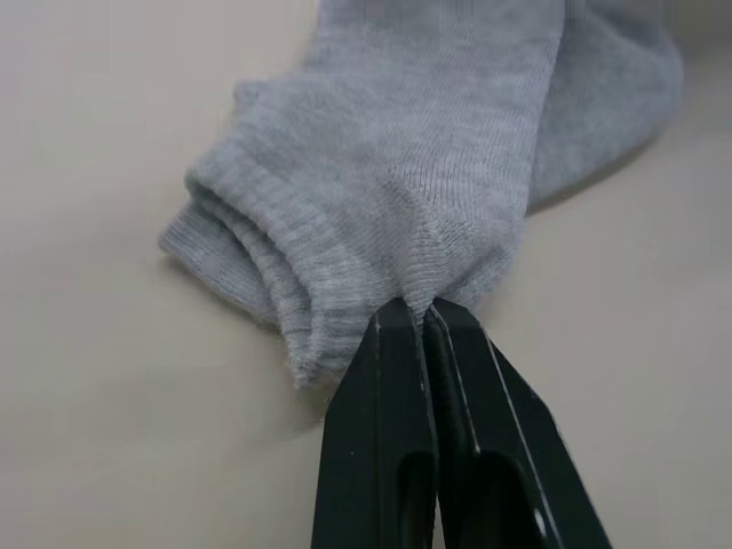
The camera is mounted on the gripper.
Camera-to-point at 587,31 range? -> ~14.0 centimeters
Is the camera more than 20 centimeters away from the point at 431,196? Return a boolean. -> False
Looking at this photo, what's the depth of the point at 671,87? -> ~13.8 centimeters
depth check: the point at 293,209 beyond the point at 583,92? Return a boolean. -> False
